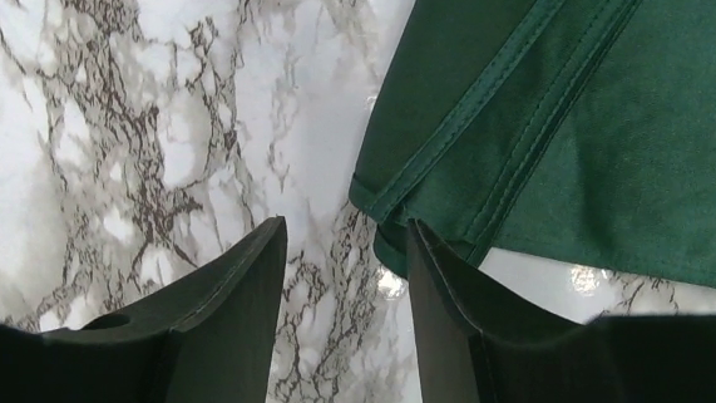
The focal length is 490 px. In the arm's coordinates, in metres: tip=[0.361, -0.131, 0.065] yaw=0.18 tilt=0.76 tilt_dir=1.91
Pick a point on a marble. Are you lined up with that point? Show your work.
Marble: at (183, 25)
Where the gripper would land if it went straight down: (362, 210)
Offset right in the picture: about -0.072 m
Offset up in the picture: about 0.069 m
Picture right, in the arm's axes = (cos(yaw), sin(yaw)) = (cos(0.18), sin(0.18)) = (0.984, 0.179)
Picture up, in the arm's axes = (-sin(yaw), cos(yaw)) = (-0.179, 0.984)
Move = offset right * picture right + offset up * picture up = -0.072 * (0.984, 0.179) + 0.069 * (-0.179, 0.984) = (-0.083, 0.055) m
Target = tip + move = (0.361, -0.131) + (-0.083, 0.055) = (0.278, -0.076) m
Distance to move = sqrt((-0.083)^2 + 0.055^2) = 0.100 m
Lined up (within 0.02 m)? 0.100 >= 0.02, so no
